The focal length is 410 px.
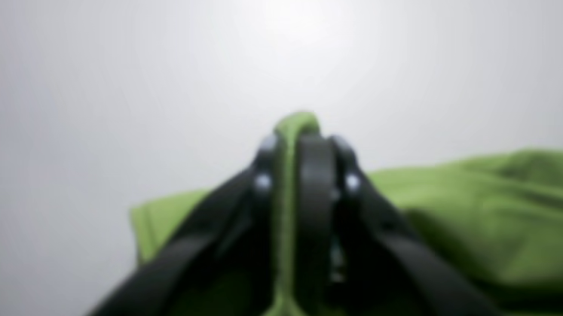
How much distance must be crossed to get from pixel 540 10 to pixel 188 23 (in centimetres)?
15.3

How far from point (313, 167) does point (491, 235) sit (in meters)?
0.090

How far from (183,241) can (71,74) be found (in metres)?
0.129

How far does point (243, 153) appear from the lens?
17.0cm

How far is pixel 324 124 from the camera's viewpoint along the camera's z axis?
17.2cm

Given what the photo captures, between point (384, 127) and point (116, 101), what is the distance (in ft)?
0.367

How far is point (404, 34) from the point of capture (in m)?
0.179

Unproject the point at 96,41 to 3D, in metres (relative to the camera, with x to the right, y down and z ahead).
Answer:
(-0.078, -0.049, 0.181)

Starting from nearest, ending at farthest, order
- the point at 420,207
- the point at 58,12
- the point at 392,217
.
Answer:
the point at 392,217 → the point at 420,207 → the point at 58,12

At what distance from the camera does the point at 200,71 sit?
0.581 ft

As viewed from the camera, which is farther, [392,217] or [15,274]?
[15,274]

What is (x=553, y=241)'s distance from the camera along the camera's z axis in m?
0.149

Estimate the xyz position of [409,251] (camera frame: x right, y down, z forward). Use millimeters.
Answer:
(25, 18, 77)

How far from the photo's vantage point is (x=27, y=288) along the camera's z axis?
0.533 ft

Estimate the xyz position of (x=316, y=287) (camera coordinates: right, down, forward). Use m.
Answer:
(0.009, 0.032, 0.098)

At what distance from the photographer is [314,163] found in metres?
0.099

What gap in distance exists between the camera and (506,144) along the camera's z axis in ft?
0.555

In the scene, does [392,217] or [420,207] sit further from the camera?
[420,207]

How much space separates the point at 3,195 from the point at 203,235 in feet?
0.426

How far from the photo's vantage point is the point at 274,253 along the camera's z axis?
101 millimetres

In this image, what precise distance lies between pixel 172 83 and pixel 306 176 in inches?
3.96

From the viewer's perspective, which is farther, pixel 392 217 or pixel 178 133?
pixel 178 133

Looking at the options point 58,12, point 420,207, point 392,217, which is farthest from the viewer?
point 58,12
